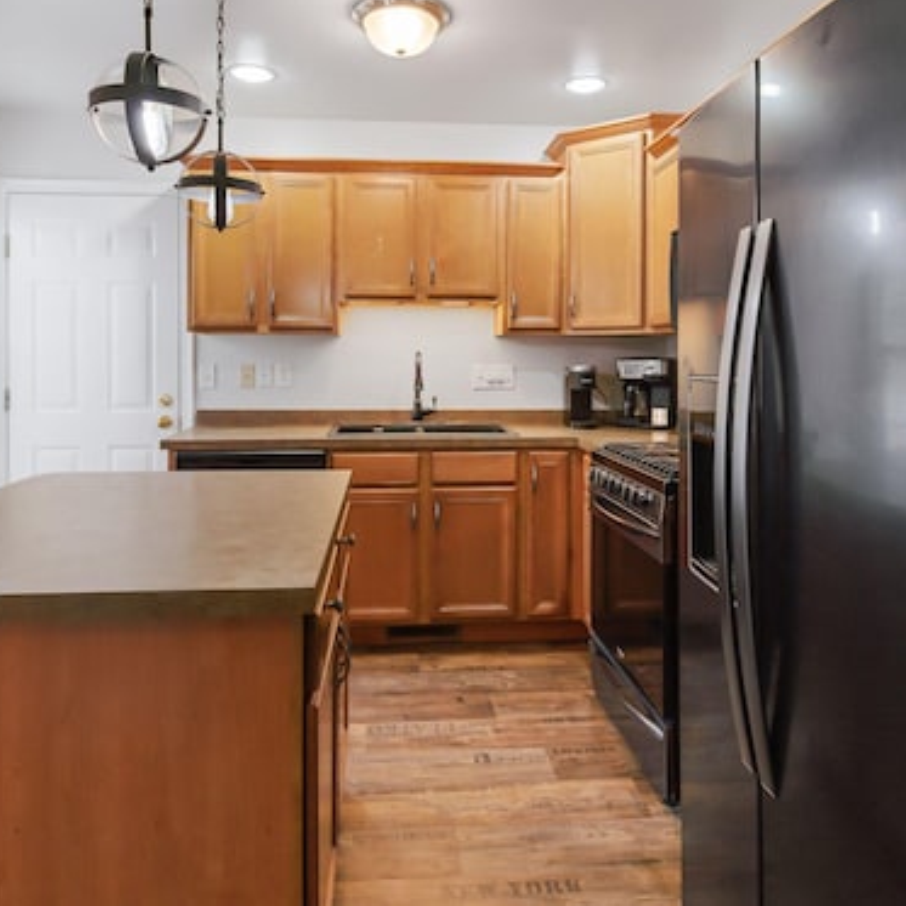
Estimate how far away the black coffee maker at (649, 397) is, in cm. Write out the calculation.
Edge pixels: (645, 356), (645, 427)
Real size ~ 33.9 cm
Size in the image = 427 - 356 = 71 px
Focal length ~ 710 px
Distance = focal length * real size / size in the image = 710 * 33.9 / 71 = 339.0 cm
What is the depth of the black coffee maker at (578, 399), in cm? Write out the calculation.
Edge pixels: (580, 364), (580, 427)
Real size ~ 31.5 cm
Size in the image = 427 - 364 = 63 px
Distance = focal length * real size / size in the image = 710 * 31.5 / 63 = 355.0 cm
